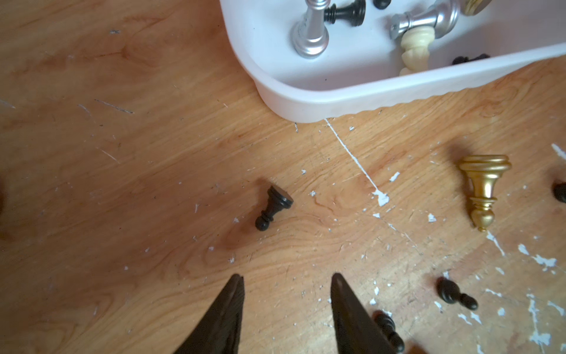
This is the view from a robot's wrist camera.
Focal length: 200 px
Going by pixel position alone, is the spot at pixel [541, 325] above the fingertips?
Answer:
No
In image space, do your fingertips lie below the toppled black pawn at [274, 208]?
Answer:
Yes
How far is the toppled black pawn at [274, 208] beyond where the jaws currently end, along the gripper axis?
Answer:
Around 0.057 meters
